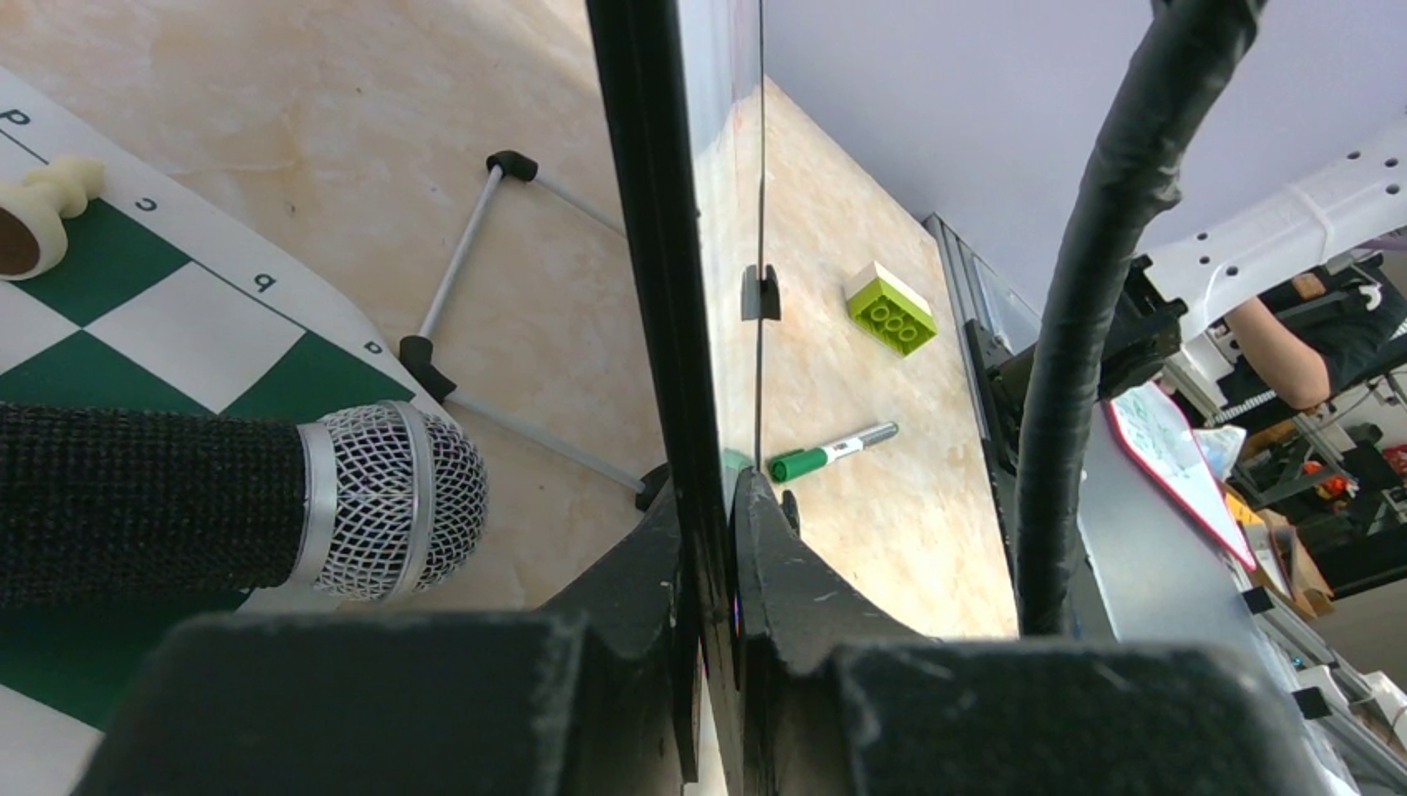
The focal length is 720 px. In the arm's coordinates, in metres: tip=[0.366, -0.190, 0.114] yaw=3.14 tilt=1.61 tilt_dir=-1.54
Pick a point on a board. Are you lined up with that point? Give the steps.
Board: at (178, 322)
Going straight down, the gripper lands at: (503, 658)
Offset right in the picture ≈ -0.116 m
Offset up in the picture ≈ 0.063 m
Picture right, in the arm's axes = (cos(yaw), sin(yaw)) = (cos(3.14), sin(3.14)) = (-1.000, 0.002)
Picture up, in the arm's axes = (-sin(yaw), cos(yaw)) = (-0.002, -1.000)
Move = offset right × picture right + offset up × picture up = -0.116 × (-1.000, 0.002) + 0.063 × (-0.002, -1.000) = (0.116, -0.063) m
Target = tip + move = (0.366, -0.190) + (0.116, -0.063) = (0.482, -0.253) m
Length of the move = √(0.116² + (-0.063)²) = 0.132 m
Lined up (within 0.02 m)? 0.132 ≥ 0.02, so no
